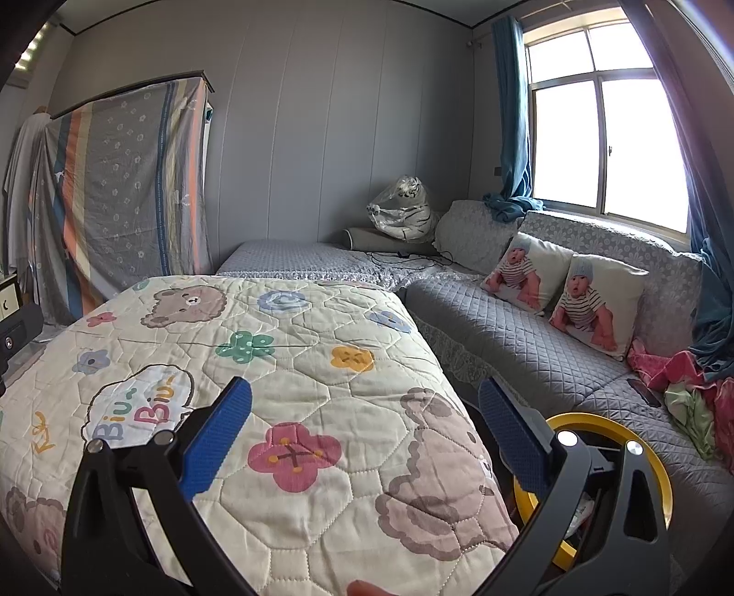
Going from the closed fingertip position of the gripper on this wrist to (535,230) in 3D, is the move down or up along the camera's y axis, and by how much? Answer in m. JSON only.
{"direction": "up", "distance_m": 0.418}

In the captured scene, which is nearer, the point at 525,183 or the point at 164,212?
the point at 164,212

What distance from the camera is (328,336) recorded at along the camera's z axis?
0.443 metres

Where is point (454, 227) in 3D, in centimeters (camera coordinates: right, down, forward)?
(65.9, -53.5, 201.7)

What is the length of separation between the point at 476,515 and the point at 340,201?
2206 millimetres

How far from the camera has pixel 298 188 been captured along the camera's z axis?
2.007 meters

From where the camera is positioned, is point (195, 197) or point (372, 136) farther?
point (372, 136)

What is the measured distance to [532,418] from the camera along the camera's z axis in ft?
0.241

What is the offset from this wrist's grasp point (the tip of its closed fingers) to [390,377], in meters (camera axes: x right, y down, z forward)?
(0.029, 0.064, 0.218)

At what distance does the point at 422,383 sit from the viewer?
0.344 m

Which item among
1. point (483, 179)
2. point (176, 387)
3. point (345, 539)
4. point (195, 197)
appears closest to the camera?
point (345, 539)

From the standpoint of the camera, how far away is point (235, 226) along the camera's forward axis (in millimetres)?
1949

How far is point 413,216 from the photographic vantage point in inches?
81.75

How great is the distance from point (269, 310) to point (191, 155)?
142.3 cm

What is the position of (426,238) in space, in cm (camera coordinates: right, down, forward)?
(46.6, -46.6, 215.6)

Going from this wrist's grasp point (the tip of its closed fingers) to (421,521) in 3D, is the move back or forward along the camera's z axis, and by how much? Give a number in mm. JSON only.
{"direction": "forward", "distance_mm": 29}

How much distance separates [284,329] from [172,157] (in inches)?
60.24

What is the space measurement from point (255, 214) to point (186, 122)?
36.46 inches

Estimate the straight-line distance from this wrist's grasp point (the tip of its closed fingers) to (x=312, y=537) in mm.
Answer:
137

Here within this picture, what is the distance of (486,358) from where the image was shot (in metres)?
0.817

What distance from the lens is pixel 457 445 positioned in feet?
0.805

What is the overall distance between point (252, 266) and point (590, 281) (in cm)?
151.9

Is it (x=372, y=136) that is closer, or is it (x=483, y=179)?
(x=372, y=136)

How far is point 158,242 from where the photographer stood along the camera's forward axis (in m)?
1.343

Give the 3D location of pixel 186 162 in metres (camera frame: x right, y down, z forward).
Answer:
(-1.055, -0.792, 1.252)

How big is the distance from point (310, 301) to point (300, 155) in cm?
177.8

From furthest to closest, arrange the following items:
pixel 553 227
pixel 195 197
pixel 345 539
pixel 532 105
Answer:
1. pixel 532 105
2. pixel 195 197
3. pixel 553 227
4. pixel 345 539
